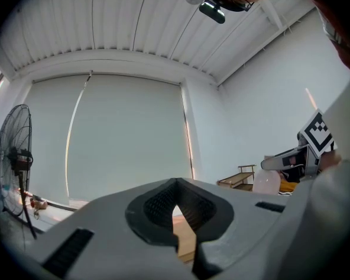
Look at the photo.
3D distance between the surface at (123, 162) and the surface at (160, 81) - 1.55 m.
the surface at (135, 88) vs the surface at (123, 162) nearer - The surface at (123, 162).
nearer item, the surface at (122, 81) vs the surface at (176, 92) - The surface at (122, 81).
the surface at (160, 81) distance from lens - 1.52 m.
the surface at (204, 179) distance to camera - 1.17 m.
